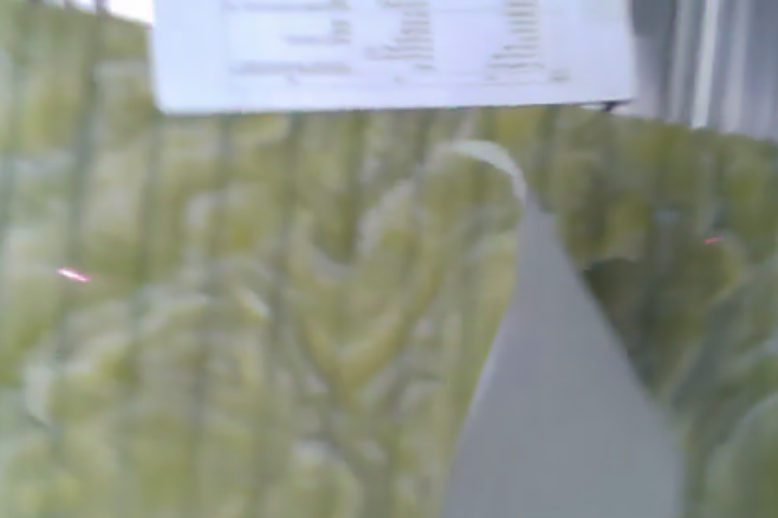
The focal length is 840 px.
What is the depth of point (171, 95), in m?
0.50
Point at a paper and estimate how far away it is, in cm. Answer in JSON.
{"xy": [253, 54], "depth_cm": 51.2}
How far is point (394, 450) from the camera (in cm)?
52.4
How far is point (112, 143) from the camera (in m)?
0.50
